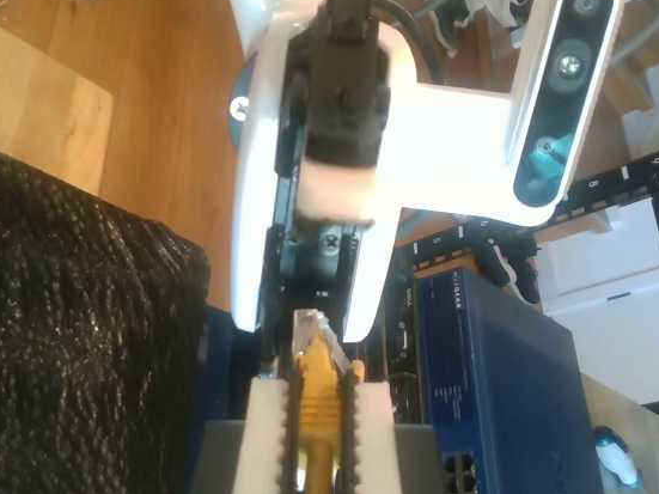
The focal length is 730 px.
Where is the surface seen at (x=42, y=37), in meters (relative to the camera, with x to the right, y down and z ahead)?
(-0.708, -0.517, 1.803)

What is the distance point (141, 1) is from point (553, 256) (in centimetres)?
214.9

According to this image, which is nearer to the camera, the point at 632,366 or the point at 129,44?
the point at 129,44

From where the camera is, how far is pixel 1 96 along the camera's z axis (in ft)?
2.186

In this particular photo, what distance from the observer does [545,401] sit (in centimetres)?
64.2

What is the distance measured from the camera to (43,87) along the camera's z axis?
70.6 cm

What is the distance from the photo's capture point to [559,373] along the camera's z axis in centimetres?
68.7

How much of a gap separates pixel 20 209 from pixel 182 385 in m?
0.192

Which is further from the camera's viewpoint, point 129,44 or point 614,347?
point 614,347

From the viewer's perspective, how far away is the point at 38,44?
1787 mm

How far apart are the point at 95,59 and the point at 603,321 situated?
7.657 ft

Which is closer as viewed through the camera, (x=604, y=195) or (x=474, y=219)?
(x=604, y=195)

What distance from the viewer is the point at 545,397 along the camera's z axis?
645 millimetres

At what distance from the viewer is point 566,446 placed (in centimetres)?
64.7

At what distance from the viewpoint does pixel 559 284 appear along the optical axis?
332.9 centimetres

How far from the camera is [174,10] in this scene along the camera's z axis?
2219mm

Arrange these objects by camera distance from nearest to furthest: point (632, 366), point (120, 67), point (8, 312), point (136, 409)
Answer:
point (8, 312)
point (136, 409)
point (120, 67)
point (632, 366)

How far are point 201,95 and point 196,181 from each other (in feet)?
1.011

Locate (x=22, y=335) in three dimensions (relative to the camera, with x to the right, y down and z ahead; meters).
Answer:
(-0.211, 0.061, 0.504)

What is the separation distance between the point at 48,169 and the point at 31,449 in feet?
0.956

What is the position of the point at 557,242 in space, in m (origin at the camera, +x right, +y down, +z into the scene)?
(1.050, -0.022, 3.366)

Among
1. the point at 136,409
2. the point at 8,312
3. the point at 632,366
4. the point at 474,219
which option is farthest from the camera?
the point at 632,366

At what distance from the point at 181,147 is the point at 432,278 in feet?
4.893
